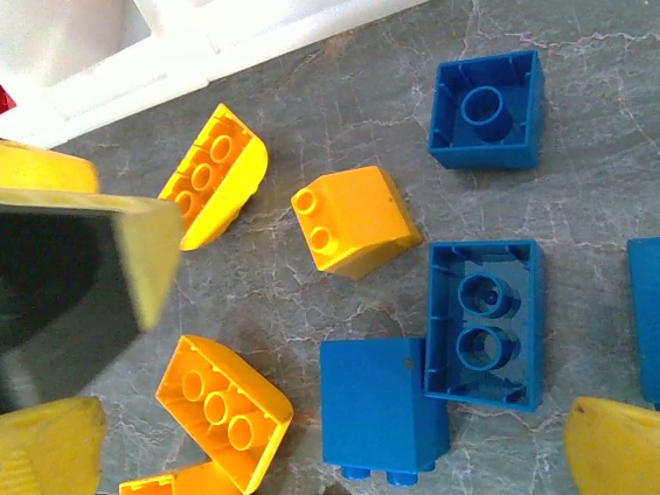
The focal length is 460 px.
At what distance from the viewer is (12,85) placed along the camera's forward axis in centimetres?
25.6

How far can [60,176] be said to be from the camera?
180 mm

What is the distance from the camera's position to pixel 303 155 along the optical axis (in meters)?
0.21

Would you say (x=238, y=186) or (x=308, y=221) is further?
(x=238, y=186)

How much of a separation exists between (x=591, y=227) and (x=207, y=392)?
0.16m

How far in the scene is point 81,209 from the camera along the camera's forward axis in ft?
0.35

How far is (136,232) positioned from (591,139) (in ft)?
0.47

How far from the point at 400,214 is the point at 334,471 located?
0.10 m

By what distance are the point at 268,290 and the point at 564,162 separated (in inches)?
5.10

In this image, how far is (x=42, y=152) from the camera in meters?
0.18

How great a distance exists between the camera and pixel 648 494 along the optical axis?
0.07m

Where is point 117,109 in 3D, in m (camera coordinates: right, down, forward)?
(-0.113, -0.074, 0.243)

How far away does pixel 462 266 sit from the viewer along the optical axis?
149 millimetres

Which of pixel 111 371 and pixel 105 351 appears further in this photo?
pixel 111 371

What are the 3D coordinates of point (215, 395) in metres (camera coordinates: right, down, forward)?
(-0.047, 0.061, 0.187)

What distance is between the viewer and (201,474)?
17.2 centimetres

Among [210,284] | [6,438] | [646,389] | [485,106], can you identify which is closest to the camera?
[6,438]

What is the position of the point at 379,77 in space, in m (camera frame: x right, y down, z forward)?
(0.021, -0.072, 0.194)

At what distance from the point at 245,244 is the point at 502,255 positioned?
12.2 cm

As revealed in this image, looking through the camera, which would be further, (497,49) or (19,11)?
(19,11)

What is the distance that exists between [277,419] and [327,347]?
1.50 inches

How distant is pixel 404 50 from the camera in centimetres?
19.0

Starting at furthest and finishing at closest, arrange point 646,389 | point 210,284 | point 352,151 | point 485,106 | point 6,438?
point 210,284 > point 352,151 > point 485,106 > point 646,389 > point 6,438
